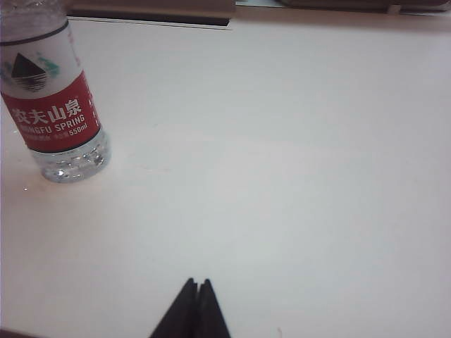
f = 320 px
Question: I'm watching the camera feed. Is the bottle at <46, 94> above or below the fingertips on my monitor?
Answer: Above.

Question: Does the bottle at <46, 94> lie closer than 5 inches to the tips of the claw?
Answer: No.

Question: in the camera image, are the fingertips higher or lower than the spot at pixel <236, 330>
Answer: Higher.

